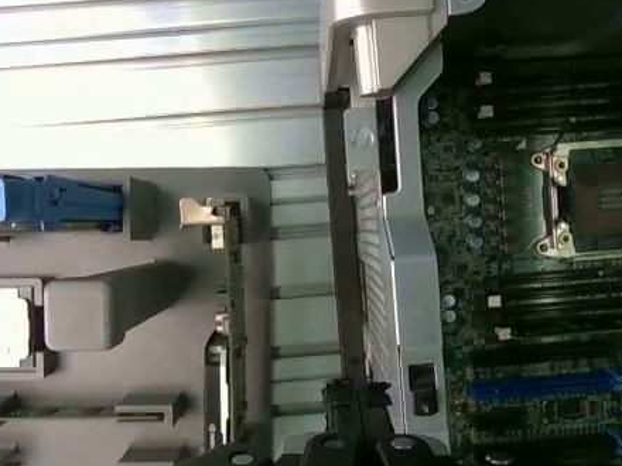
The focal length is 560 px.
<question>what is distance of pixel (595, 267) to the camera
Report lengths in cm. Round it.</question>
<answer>The camera is 35 cm from pixel (595, 267).</answer>
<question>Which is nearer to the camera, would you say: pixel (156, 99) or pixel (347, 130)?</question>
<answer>Pixel (347, 130) is closer to the camera.</answer>
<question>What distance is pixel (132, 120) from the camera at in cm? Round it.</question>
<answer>Estimated at 37 cm.</answer>
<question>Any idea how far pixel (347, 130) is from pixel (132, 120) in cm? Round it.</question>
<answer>About 21 cm apart.</answer>
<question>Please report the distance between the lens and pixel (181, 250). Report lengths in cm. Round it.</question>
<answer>That's 37 cm.</answer>
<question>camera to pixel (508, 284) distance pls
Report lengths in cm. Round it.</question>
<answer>Around 35 cm.</answer>
